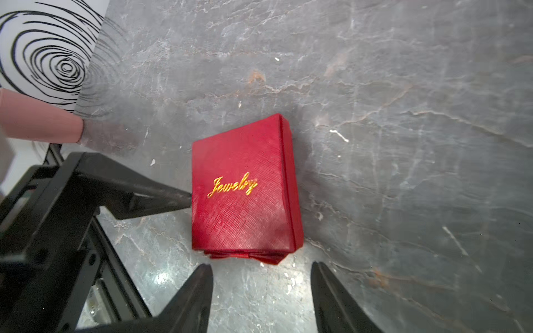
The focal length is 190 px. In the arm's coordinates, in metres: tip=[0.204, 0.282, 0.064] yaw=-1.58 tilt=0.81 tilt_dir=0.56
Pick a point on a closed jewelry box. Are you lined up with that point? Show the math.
Closed jewelry box: at (242, 190)
Spot straight below the gripper: (281, 260)
Offset right in the picture: about -0.026 m
Offset up in the picture: about 0.041 m
Picture right, in the arm's axes = (cos(yaw), sin(yaw)) = (cos(-1.58), sin(-1.58)) = (-0.009, -1.000)
Picture up, in the arm's axes = (-sin(yaw), cos(yaw)) = (1.000, -0.009)
Move = offset right * picture right + offset up * picture up = -0.026 * (-0.009, -1.000) + 0.041 * (1.000, -0.009) = (0.041, 0.026) m
Target = tip + move = (0.204, 0.282) + (0.041, 0.026) = (0.245, 0.308) m
Distance to move = sqrt(0.041^2 + 0.026^2) = 0.049 m
Lined up (within 0.02 m)? 0.049 >= 0.02, so no
